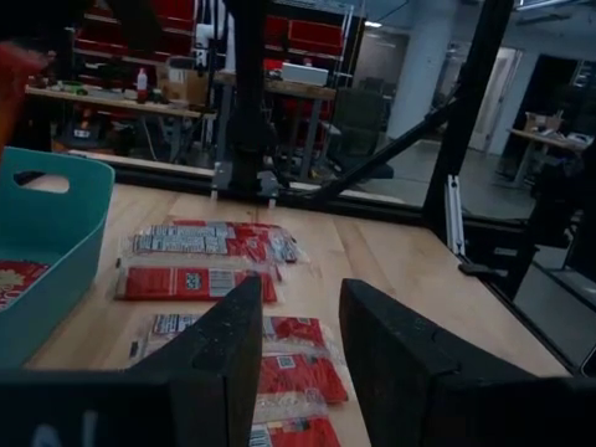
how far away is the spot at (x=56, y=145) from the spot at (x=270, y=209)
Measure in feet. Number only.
8.6
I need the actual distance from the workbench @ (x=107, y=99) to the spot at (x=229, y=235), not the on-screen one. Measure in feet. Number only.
8.2
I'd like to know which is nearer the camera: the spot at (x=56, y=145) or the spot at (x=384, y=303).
spot at (x=384, y=303)
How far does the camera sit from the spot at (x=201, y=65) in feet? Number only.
9.2
